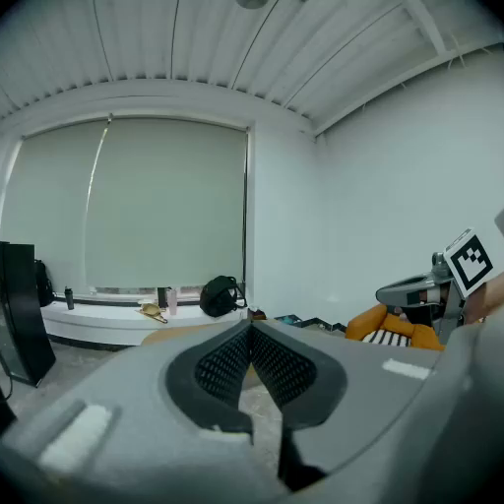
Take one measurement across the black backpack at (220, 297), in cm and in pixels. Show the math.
Real size ≈ 34.0 cm
Edge pixels: (213, 279), (226, 312)
Apparent size = √((226 − 213)² + (312 − 279)²) = 35 px
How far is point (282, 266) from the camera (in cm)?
159.2
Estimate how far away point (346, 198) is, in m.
1.556
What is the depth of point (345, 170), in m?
1.539
